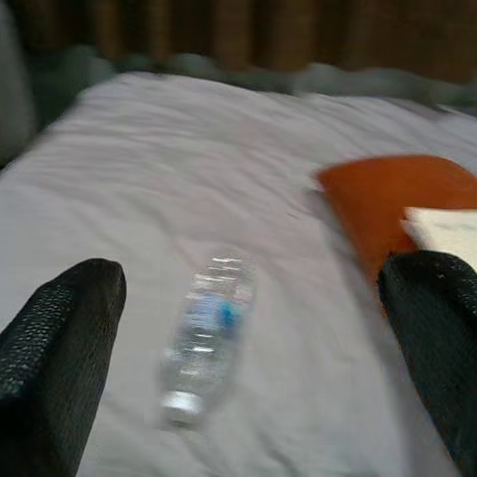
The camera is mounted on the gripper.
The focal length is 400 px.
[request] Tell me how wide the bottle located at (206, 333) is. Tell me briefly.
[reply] The bottle located at (206, 333): about 6.5cm.
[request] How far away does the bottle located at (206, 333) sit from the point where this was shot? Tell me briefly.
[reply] Approximately 42.7cm.
